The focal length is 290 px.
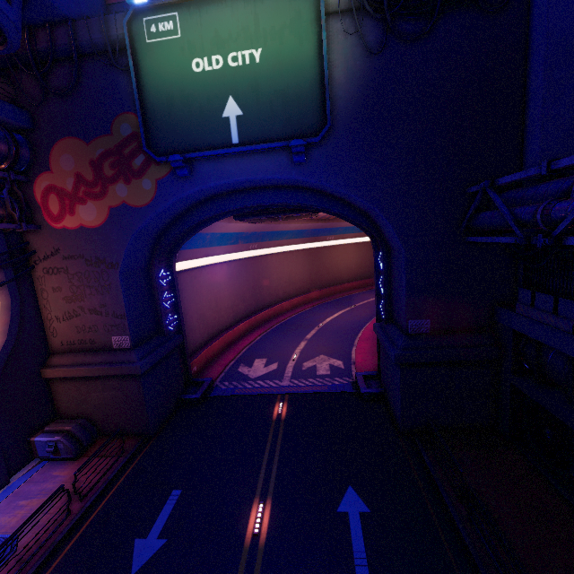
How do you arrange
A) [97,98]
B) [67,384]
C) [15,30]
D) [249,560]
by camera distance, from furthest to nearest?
1. [67,384]
2. [97,98]
3. [15,30]
4. [249,560]

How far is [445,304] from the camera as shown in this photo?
12.6 meters

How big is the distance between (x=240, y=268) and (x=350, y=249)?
23186 mm

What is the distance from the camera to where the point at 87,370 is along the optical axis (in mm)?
14031

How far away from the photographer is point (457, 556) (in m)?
8.30

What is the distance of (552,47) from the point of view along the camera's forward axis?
9.80 meters

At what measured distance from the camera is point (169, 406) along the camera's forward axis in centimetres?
1656

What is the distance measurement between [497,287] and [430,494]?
338 inches

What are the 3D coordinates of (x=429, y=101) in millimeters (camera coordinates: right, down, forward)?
(5595, -7290, 11297)

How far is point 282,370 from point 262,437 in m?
7.05

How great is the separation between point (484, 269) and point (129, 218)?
1588 centimetres

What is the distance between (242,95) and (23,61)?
9847 millimetres

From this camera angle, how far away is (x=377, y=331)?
1580cm

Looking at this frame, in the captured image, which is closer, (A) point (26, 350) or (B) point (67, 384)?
(A) point (26, 350)

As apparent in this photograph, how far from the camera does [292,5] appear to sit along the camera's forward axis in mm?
10594

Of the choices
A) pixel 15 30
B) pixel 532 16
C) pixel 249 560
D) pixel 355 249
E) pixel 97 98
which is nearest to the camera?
pixel 249 560

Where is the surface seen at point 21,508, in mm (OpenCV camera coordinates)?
(-10187, 8498, 11031)

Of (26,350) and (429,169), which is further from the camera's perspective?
(26,350)

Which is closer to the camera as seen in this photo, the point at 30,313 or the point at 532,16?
the point at 532,16

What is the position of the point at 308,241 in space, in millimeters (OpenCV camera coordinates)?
(3127, -6446, 40844)

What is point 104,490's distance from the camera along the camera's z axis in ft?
38.4

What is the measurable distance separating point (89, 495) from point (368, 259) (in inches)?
1792

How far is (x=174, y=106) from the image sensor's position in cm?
1159
